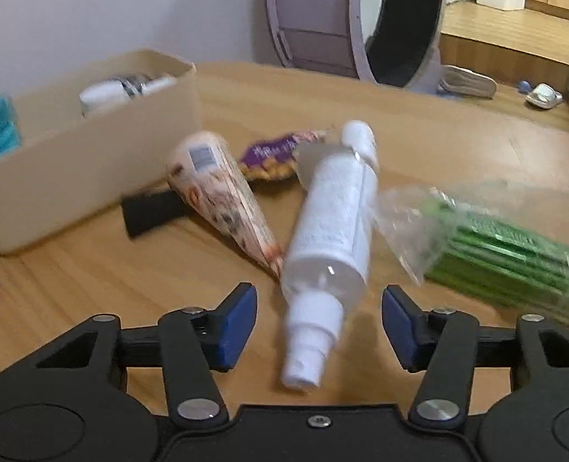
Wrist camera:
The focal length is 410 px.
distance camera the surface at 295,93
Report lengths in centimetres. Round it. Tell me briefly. The surface at 295,93 appears at a camera distance of 38 cm.
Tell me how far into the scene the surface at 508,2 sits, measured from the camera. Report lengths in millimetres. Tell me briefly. The depth of the surface at 508,2 is 2289 mm.
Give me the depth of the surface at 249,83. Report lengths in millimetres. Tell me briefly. The depth of the surface at 249,83 is 418 mm.
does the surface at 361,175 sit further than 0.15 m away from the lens yes
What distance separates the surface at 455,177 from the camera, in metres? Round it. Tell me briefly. Along the camera's viewing axis, the surface at 455,177 is 0.26 m out.
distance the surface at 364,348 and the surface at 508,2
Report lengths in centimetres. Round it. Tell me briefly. The surface at 508,2 lies at a distance from the surface at 364,348 of about 314 cm.
